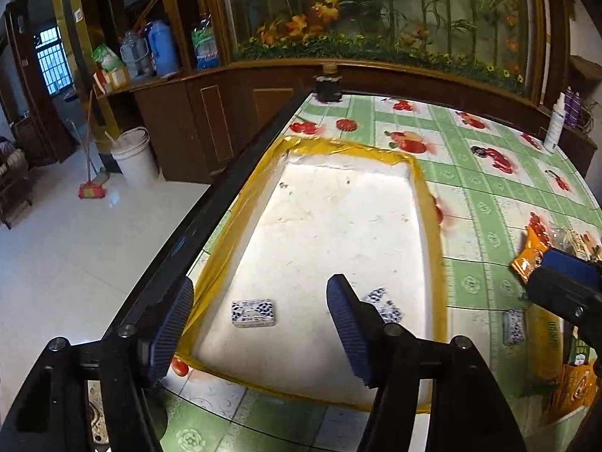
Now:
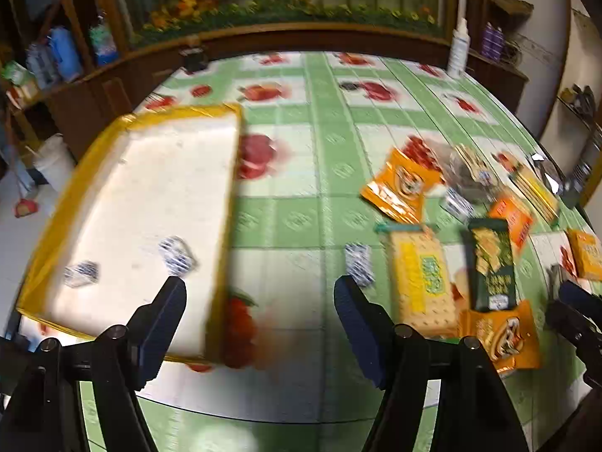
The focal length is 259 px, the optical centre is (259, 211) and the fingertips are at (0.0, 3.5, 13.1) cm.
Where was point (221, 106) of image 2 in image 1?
[392, 153]
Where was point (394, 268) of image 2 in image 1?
[534, 331]
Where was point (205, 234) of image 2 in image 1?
[405, 287]
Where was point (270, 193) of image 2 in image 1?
[446, 253]
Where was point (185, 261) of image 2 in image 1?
[398, 315]
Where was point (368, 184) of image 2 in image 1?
[516, 258]
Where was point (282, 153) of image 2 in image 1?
[447, 214]
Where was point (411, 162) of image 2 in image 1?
[537, 240]
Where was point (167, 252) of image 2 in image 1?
[378, 303]
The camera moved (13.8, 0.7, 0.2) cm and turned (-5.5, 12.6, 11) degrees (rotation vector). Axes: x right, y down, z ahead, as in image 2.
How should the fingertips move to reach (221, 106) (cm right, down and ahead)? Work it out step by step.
In image 1: (392, 153)
Lens distortion: too large to triangulate
Depth ≈ 31.3 cm
Right of the camera ≈ -4.9 cm
Down from the camera ≈ -13.6 cm
Offset = (right, down, depth) - fingertips = (-4.9, -13.6, 31.3) - (0.0, 3.5, 13.1) = (-4.9, -17.1, 18.2) cm
Between the fingers? no
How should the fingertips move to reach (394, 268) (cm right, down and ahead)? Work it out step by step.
In image 1: (534, 331)
Lens distortion: too large to triangulate
Depth ≈ 16.7 cm
Right of the camera ≈ 9.9 cm
Down from the camera ≈ 4.1 cm
Offset = (right, down, depth) - fingertips = (9.9, 4.1, 16.7) - (0.0, 3.5, 13.1) = (9.9, 0.6, 3.6) cm
Between the fingers? no
